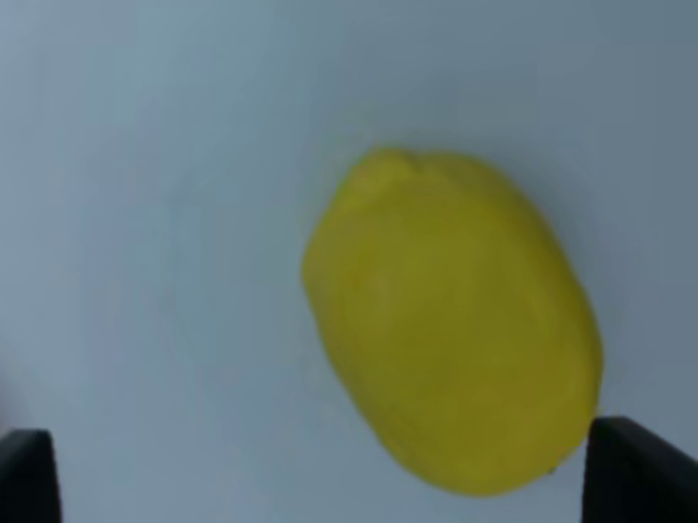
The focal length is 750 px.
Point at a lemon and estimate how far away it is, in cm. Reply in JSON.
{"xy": [455, 327], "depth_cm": 15.9}
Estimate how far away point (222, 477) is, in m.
0.226
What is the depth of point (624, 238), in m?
0.216
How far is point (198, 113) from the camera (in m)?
0.190
